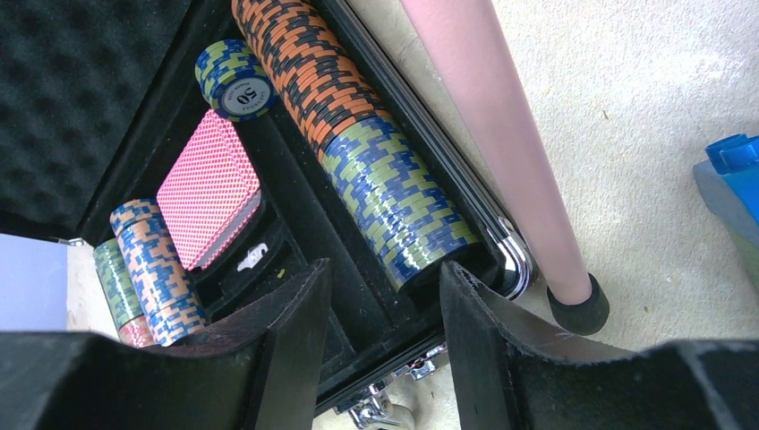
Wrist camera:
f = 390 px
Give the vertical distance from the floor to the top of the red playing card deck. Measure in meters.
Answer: 0.029 meters
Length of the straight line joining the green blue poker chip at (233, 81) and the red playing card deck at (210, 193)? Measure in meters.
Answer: 0.073 meters
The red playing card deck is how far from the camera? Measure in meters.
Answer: 0.245 meters
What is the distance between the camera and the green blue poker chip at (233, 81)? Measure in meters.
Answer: 0.209 meters
